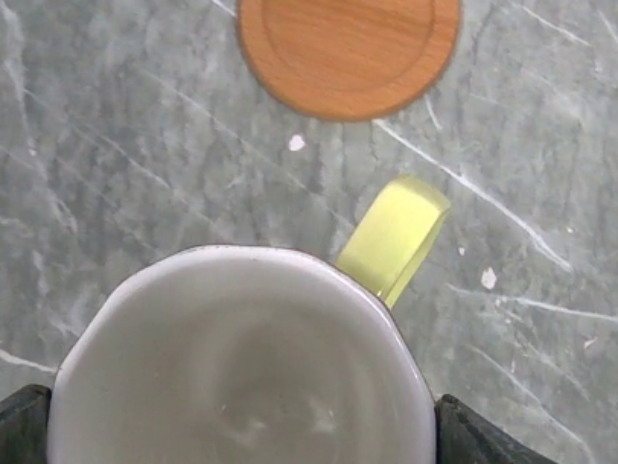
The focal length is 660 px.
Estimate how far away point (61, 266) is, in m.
0.269
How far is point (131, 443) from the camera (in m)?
0.147
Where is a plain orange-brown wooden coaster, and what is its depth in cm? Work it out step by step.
Pixel: (349, 17)
Edges: (239, 38), (455, 38)
Size in pixels = 455 − 239 = 216 px
Physical size ≈ 8.7 cm
Distance from the camera = focal length × physical size / size in pixels = 660 × 8.7 / 216 = 26.6 cm
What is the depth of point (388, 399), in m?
0.141
